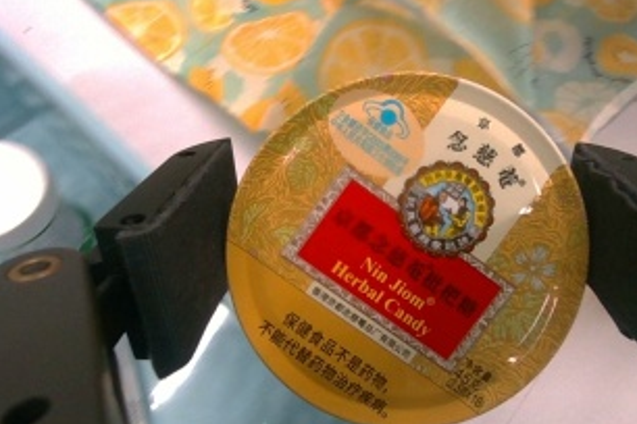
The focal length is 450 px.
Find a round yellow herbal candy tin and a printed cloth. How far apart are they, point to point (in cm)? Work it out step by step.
Round yellow herbal candy tin: at (409, 233), depth ≈ 7.9 cm
Printed cloth: at (571, 34), depth ≈ 31.3 cm
Offset in the image plane ≈ 18.5 cm
Depth offset = 31.3 − 7.9 = 23.4 cm
Straight-line distance = √(offset in the image plane² + depth offset²) = √(18.5² + 23.4²) = 29.8 cm
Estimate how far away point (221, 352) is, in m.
0.203
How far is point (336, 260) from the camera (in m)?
0.079
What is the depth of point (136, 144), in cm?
23.6
